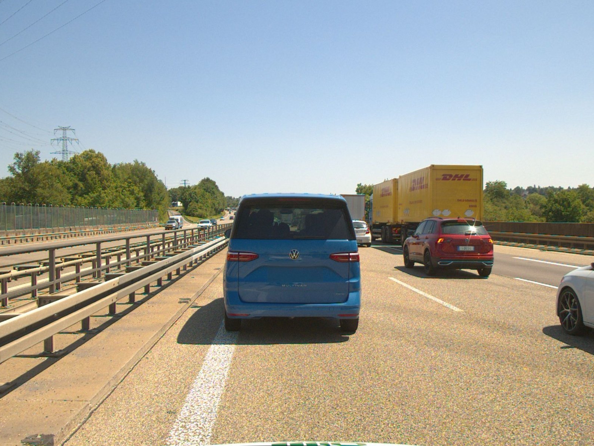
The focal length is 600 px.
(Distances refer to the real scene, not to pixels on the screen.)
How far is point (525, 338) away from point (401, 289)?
221 inches

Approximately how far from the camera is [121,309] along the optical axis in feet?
31.8

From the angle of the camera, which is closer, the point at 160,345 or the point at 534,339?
the point at 160,345

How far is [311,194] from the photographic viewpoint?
7.91m

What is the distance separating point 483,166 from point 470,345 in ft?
74.5

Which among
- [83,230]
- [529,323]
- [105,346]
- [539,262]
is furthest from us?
[83,230]

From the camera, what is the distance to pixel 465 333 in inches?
328

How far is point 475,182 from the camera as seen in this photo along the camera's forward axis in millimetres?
28780

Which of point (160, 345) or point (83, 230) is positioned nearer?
point (160, 345)

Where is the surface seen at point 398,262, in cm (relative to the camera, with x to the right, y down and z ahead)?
(367, 138, 2181)

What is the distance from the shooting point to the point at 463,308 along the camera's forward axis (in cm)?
1075

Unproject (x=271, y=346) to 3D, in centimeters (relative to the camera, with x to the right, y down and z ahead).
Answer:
(-32, 148, 753)

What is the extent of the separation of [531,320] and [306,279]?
418 centimetres

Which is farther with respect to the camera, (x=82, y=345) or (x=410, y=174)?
(x=410, y=174)

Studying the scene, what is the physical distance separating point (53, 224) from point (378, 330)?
213 ft

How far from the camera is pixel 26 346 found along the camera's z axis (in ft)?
16.0

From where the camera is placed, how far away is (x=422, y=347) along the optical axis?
741 centimetres

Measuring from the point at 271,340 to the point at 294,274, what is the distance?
34.2 inches

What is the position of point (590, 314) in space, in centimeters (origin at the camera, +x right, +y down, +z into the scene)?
(390, 116, 804)

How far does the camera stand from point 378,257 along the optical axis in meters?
25.1

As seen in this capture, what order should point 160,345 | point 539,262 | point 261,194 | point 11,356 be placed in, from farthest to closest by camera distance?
point 539,262, point 261,194, point 160,345, point 11,356

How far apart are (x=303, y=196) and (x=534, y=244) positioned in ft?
101

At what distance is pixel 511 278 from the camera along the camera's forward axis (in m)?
16.4
